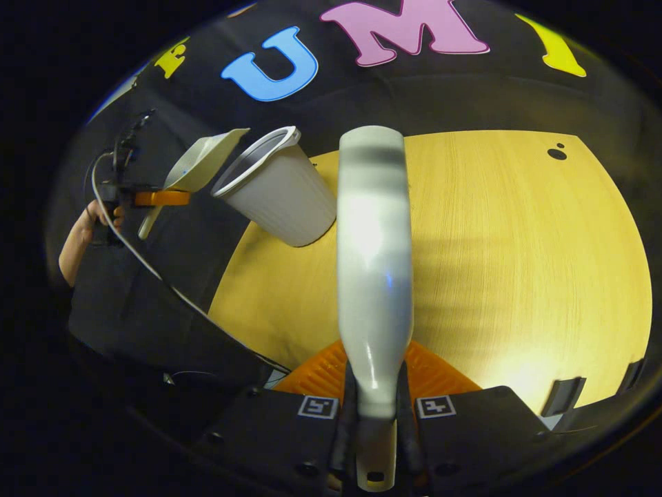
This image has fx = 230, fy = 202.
For the broom at x=373, y=262 versus the surface at x=265, y=119, the deeper object is the surface at x=265, y=119.
Between the surface at x=383, y=174 and the table at x=512, y=262, the greater distance from the camera belongs to the table at x=512, y=262.
distance from the table at x=512, y=262 to the broom at x=373, y=262 is roughly 28.2 cm
From where the picture was taken, the surface at x=241, y=295 is about 53.1 cm away.
Seen from the camera, the surface at x=261, y=244 lies at a depth of 60.5 cm.
Of the surface at x=266, y=330 and the surface at x=227, y=303, the camera is farther from the surface at x=227, y=303.
